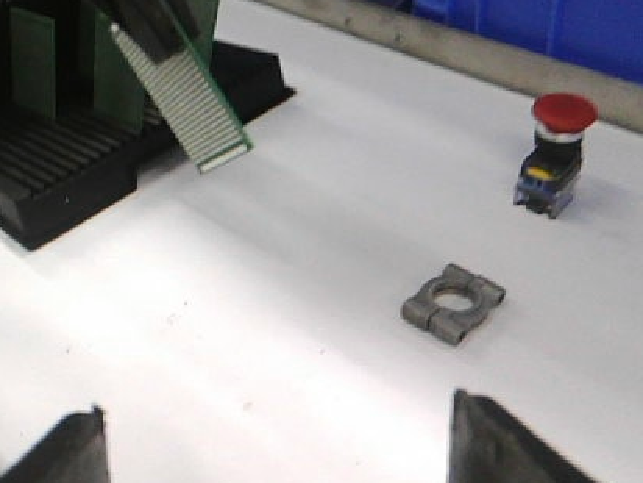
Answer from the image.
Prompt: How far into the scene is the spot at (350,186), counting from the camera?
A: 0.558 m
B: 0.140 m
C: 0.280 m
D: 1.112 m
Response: A: 0.558 m

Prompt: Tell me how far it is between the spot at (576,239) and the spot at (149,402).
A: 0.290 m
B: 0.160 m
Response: A: 0.290 m

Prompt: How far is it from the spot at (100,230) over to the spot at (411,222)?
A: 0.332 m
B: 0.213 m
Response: B: 0.213 m

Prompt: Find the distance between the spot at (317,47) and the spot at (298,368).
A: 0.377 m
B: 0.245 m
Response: A: 0.377 m

